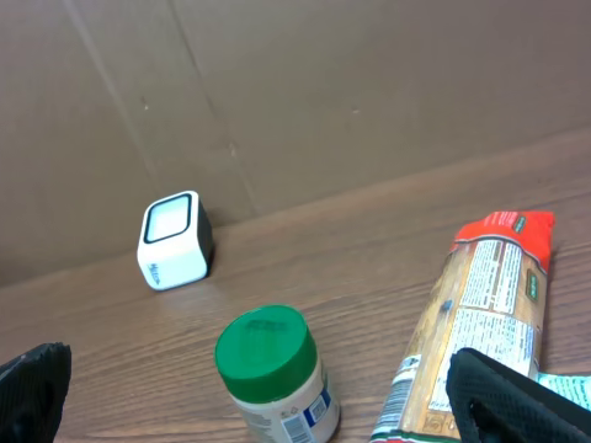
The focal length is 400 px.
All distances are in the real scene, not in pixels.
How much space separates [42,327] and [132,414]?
29.9 centimetres

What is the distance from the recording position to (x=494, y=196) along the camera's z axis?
0.48 m

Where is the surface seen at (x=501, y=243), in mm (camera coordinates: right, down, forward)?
(158, 17, 322)

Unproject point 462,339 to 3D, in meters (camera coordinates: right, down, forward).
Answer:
(0.104, 0.074, 0.262)

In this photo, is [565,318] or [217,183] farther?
[217,183]

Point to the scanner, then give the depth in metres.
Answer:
(172, 240), 0.511 metres

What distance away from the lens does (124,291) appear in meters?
0.57

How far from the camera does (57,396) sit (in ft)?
0.28

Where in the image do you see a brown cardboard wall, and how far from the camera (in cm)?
[361,86], 55.4 cm

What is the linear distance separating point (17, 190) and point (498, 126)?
783mm

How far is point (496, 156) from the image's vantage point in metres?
0.57

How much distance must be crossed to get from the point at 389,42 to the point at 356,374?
1.360ft

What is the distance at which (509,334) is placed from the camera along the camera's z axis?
0.839ft

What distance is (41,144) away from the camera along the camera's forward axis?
62.3 cm

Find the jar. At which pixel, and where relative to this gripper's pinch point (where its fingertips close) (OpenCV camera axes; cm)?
[275, 372], offset (-0.3, 5.4, 14.0)

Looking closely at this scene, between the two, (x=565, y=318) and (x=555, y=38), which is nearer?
(x=565, y=318)

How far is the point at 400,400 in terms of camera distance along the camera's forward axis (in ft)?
0.81

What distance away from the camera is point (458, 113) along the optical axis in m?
0.56

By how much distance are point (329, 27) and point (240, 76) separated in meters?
0.13

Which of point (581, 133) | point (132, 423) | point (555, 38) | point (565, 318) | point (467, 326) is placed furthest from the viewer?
point (581, 133)
